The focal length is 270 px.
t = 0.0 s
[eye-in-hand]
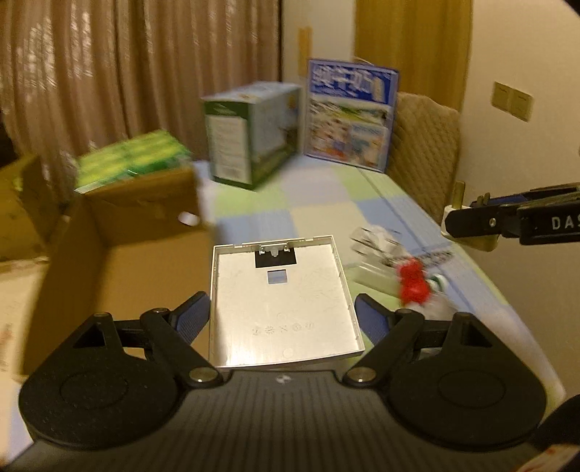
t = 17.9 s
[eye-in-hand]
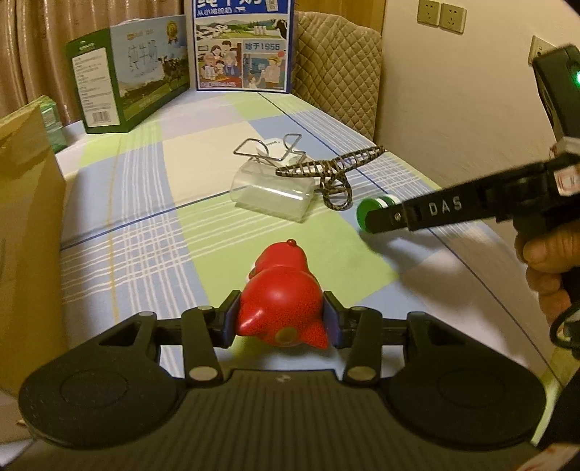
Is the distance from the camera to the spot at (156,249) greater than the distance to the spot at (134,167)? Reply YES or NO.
NO
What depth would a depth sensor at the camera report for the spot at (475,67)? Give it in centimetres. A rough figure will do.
I'd estimate 50 centimetres.
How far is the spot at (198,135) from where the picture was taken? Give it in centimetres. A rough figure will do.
Close to 39 centimetres.
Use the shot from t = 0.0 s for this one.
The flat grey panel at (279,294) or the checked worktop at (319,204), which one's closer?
Going with the flat grey panel.
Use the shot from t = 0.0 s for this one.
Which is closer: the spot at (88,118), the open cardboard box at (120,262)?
The open cardboard box at (120,262), it seems.
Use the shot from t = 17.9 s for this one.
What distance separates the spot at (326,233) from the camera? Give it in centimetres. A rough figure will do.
Looks like 25 centimetres.
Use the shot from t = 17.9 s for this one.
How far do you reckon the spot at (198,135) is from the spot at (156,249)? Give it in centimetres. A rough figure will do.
roughly 23 centimetres
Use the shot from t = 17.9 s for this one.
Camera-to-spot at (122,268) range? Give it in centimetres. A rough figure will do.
21 centimetres or so.
